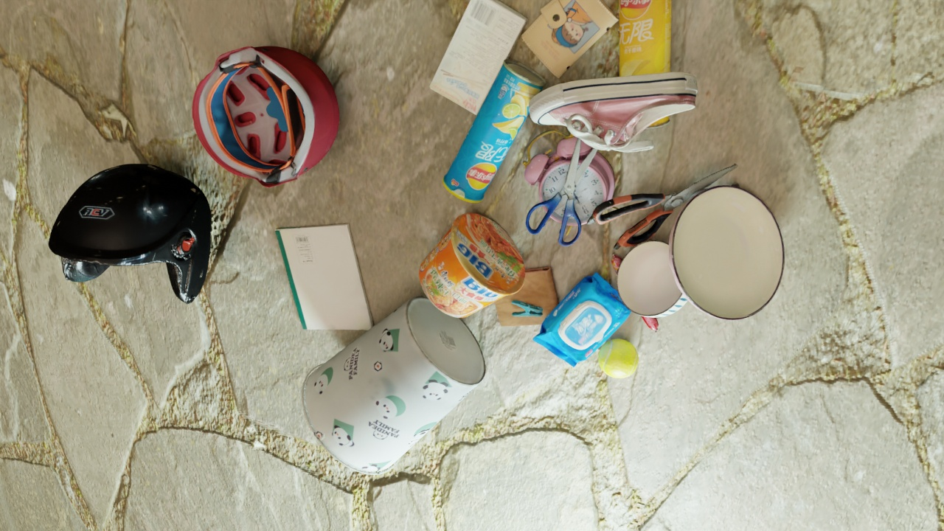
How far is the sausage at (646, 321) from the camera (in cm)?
109.1
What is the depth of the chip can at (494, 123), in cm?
101.6
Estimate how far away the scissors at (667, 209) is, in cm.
99.4
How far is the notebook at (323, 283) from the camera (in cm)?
124.7
